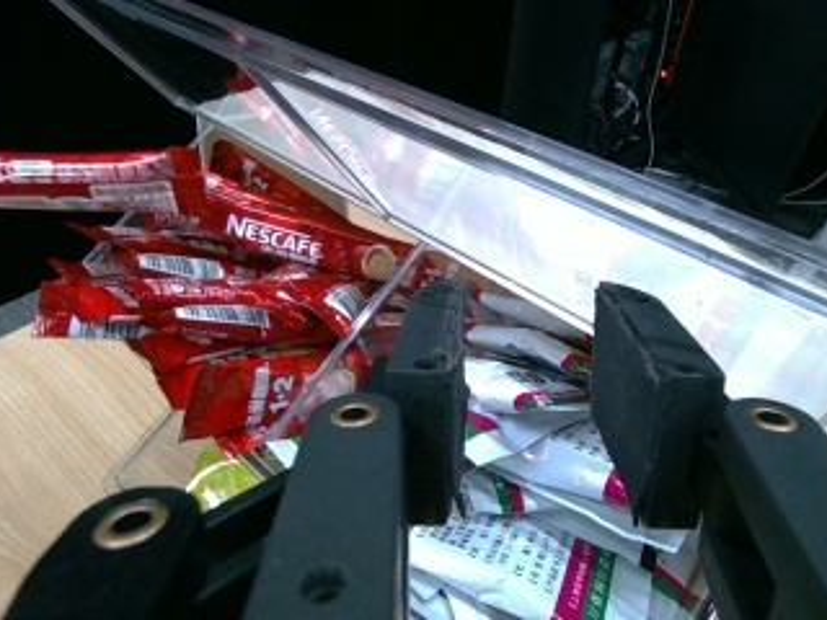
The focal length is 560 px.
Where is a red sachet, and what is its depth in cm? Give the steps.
Pixel: (133, 182)
Opposite edges: (71, 153), (71, 207)
Size in pixels = 207 - 153 = 54 px
Physical size ≈ 1.8 cm
Depth = focal length * physical size / size in pixels = 560 * 1.8 / 54 = 18.7 cm
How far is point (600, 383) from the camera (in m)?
0.100
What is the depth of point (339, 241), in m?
0.233
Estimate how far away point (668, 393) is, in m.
0.073
